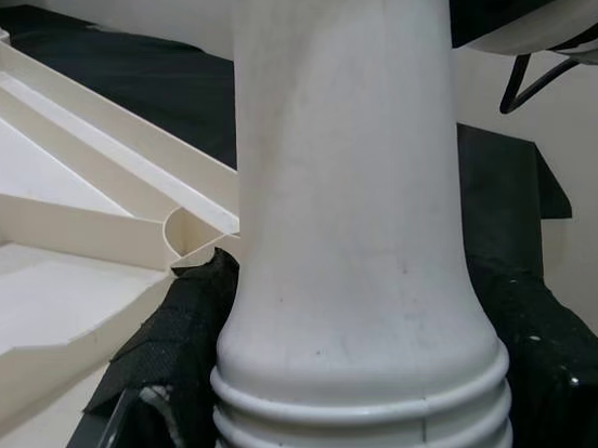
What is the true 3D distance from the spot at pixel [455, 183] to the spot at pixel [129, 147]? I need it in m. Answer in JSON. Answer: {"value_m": 0.314}
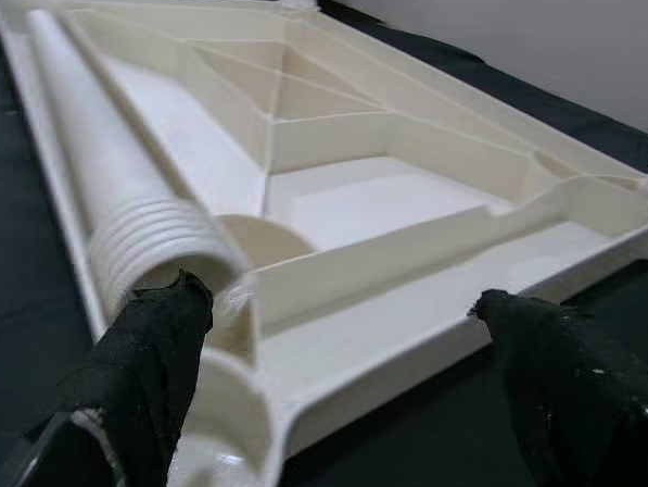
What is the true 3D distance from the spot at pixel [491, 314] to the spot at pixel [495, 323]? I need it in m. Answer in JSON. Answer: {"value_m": 0.003}
